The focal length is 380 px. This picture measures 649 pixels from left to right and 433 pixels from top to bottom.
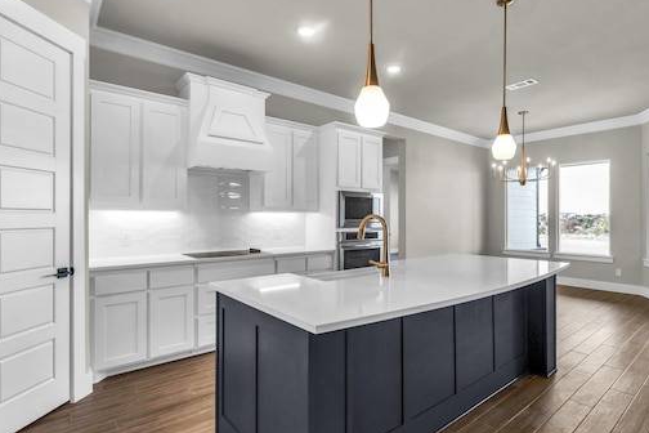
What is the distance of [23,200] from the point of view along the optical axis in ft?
7.65

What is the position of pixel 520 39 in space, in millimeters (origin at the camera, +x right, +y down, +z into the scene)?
(1779, -1599, 3307)

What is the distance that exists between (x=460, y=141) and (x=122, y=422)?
21.4 feet

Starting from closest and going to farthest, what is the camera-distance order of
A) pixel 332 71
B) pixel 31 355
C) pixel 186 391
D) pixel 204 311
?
pixel 31 355 < pixel 186 391 < pixel 204 311 < pixel 332 71

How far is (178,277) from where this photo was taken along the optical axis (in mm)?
3278

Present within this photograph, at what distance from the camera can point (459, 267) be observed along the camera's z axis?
107 inches

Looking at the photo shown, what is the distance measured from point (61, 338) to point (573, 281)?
23.5 ft

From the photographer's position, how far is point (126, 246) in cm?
355

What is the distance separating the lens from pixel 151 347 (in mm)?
3157

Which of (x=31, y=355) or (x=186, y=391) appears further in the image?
(x=186, y=391)

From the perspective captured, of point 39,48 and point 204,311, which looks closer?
point 39,48

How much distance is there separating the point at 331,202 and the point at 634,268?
505 cm

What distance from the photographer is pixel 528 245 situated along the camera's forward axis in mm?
7064

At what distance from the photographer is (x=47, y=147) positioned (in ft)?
8.13

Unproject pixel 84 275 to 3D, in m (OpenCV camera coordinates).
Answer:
(-1.66, 0.41, 2.72)

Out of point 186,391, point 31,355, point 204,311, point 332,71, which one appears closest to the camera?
point 31,355

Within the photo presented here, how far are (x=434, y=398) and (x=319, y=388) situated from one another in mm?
1000

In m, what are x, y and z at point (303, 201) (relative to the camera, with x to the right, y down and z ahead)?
(-0.24, -0.17, 4.42)

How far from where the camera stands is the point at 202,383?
2.93 metres

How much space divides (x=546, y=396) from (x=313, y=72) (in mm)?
3700

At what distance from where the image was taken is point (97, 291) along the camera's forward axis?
2925mm

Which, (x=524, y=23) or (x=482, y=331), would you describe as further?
(x=524, y=23)

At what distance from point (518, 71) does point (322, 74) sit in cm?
215
